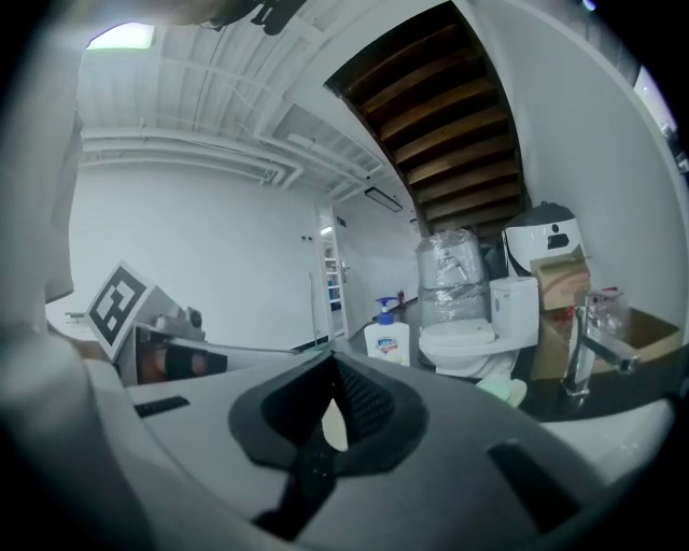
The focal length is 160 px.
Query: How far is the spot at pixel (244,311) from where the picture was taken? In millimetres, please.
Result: Approximately 1537 millimetres.
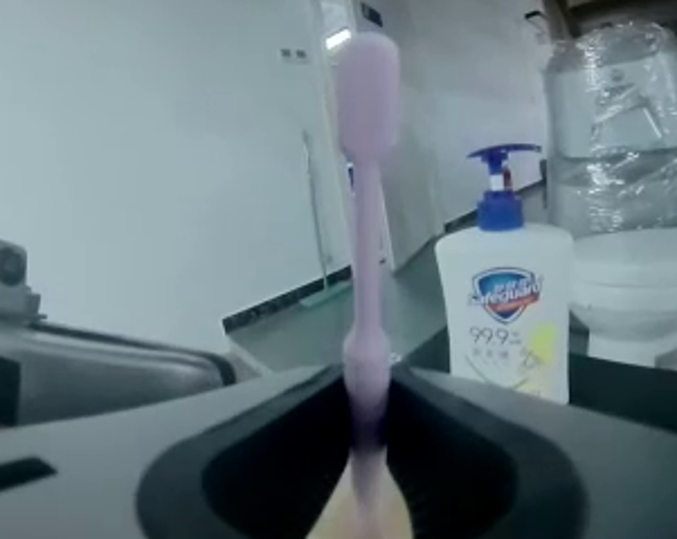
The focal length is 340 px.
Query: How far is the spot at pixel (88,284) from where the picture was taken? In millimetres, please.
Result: Approximately 1388 millimetres.
